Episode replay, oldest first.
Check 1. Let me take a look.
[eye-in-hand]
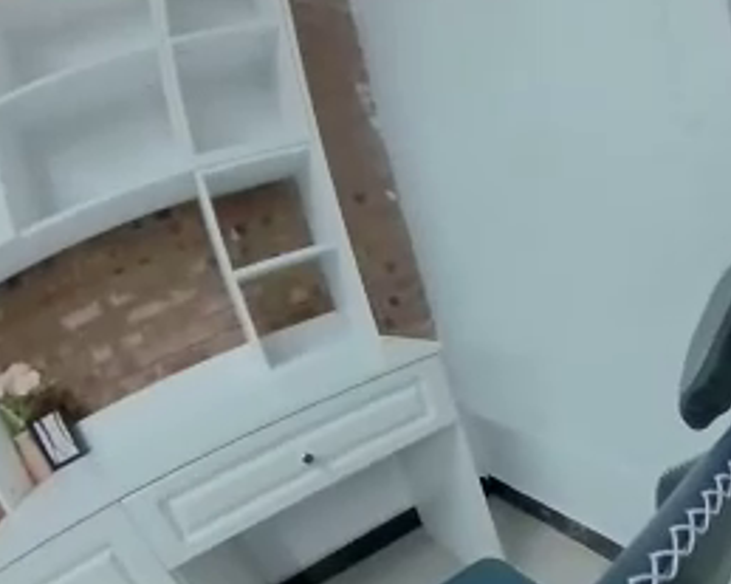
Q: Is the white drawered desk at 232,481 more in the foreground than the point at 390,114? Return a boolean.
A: true
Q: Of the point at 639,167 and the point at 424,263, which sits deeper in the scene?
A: point at 424,263
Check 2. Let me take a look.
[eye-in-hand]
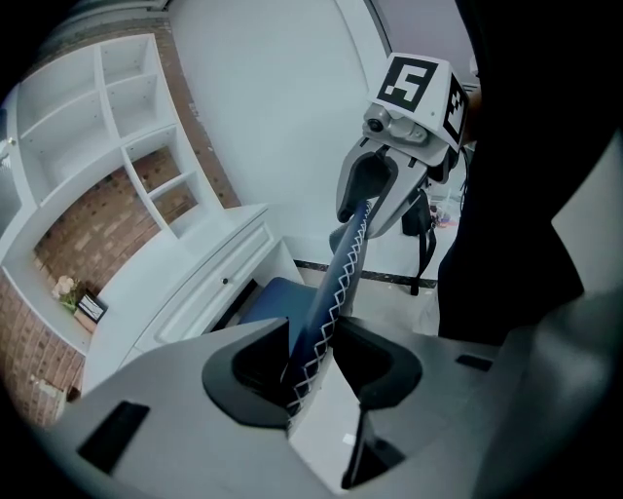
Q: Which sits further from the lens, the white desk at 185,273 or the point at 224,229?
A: point at 224,229
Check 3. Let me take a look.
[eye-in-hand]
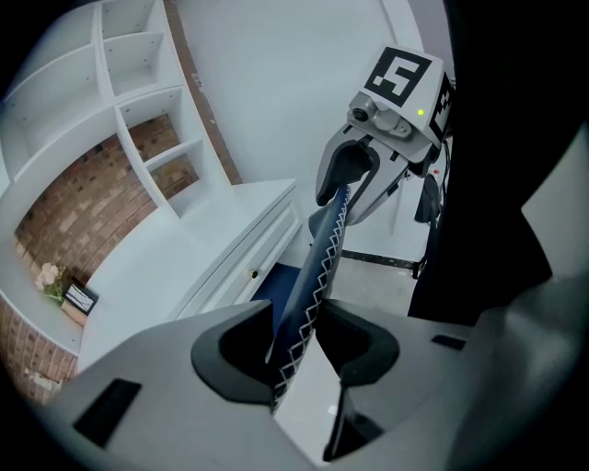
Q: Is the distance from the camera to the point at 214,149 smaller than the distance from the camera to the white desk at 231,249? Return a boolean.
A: false
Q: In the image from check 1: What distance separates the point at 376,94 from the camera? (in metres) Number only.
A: 1.52
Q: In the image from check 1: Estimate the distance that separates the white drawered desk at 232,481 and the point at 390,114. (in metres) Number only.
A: 1.21
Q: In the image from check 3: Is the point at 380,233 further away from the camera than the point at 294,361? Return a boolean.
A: true
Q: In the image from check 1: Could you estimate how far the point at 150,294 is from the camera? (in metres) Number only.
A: 1.29
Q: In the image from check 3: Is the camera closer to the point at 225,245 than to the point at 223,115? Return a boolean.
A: true
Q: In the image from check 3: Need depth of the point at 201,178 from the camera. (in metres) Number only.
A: 0.67
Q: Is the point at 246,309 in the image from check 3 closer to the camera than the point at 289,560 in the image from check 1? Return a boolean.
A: true
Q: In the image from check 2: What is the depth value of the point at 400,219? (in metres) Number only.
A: 0.66
